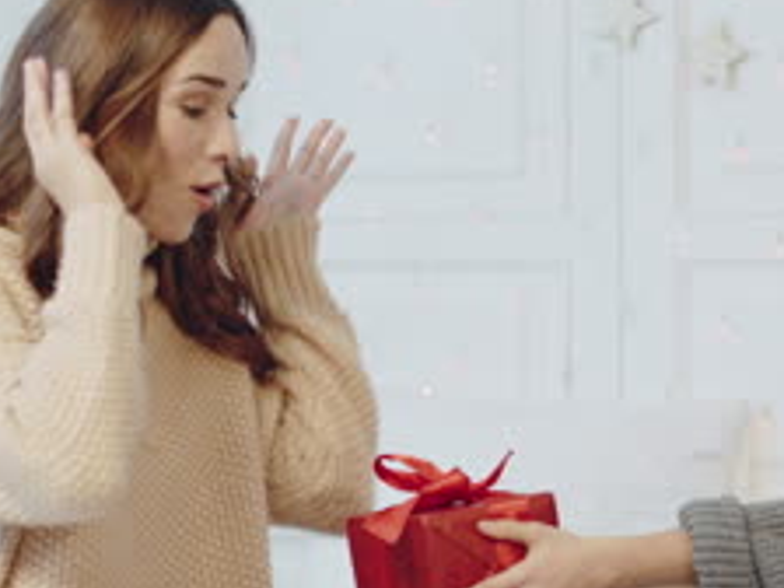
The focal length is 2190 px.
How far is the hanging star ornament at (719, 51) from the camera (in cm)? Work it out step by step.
Edges: (723, 20), (724, 89)
Actual size ≈ 10.4 cm
Apparent size = sqrt((724 - 723)^2 + (89 - 20)^2) = 69 px
Depth = focal length * actual size / apparent size = 2190 * 10.4 / 69 = 330.1 cm
